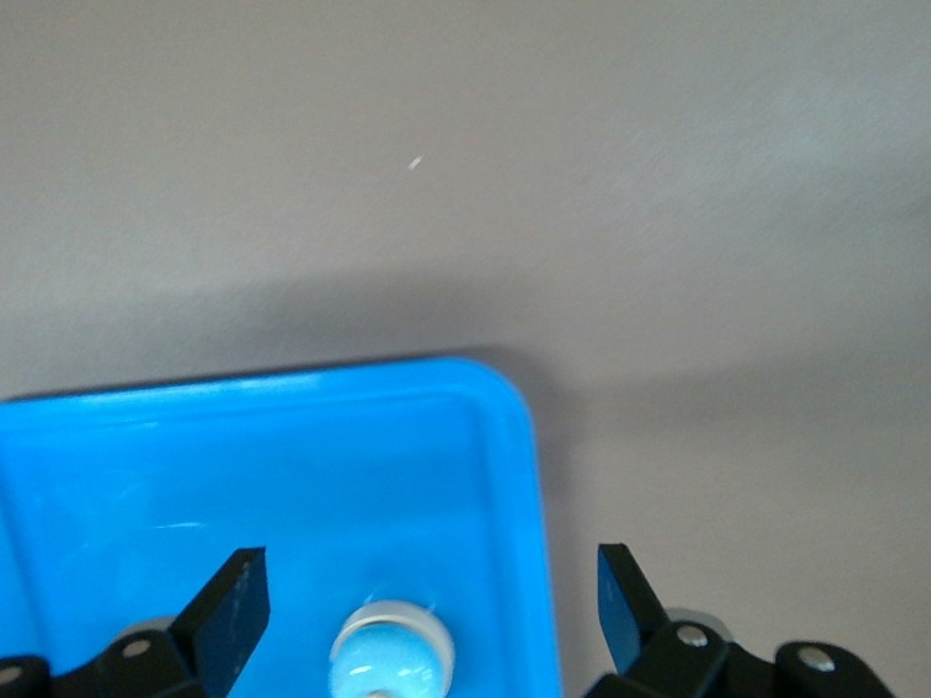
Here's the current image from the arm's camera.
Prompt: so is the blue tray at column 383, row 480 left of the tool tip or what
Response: Yes.

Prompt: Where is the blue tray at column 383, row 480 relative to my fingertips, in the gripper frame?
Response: Left: 32 mm, down: 22 mm and forward: 125 mm.

